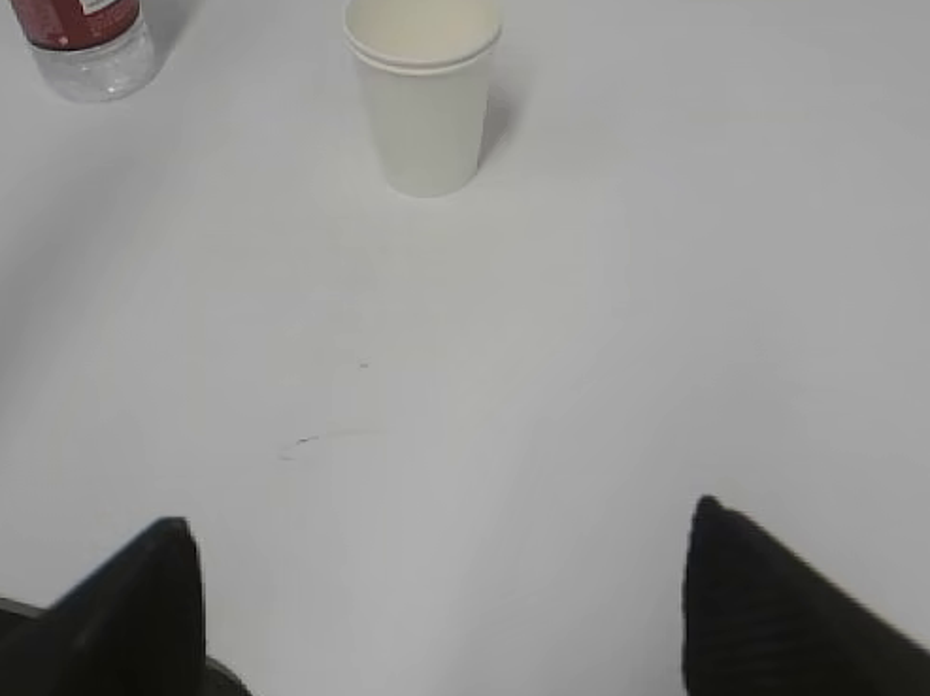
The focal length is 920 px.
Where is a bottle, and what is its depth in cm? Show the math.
Location: (76, 10)
Edges: (29, 39), (141, 5)
Span in pixels = sqrt((141 - 29)**2 + (39 - 5)**2) = 117 px
True span ~ 6.1 cm
Distance from the camera = focal length * true span / span in pixels = 920 * 6.1 / 117 = 48.0 cm
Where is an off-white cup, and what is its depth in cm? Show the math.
Location: (423, 29)
Edges: (363, 97), (489, 64)
Span in pixels = sqrt((489 - 363)**2 + (97 - 64)**2) = 130 px
True span ~ 6.1 cm
Distance from the camera = focal length * true span / span in pixels = 920 * 6.1 / 130 = 43.2 cm
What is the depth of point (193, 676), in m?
0.12
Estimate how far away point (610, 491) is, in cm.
39.0
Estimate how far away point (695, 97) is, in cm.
53.6
